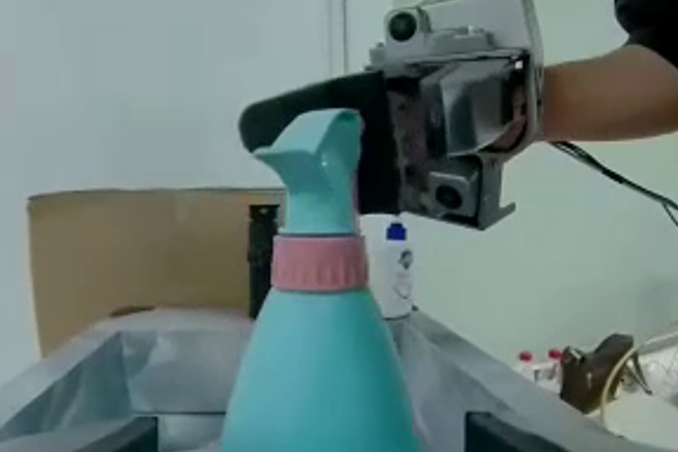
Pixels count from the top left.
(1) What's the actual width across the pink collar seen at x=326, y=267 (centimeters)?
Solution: 1.9 cm
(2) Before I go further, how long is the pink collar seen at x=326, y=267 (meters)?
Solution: 0.032 m
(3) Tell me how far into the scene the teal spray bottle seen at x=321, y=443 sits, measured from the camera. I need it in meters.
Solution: 0.107 m
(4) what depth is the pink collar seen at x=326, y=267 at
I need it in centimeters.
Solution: 11.7 cm
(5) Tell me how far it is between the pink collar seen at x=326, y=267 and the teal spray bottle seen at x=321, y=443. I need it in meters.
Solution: 0.059 m
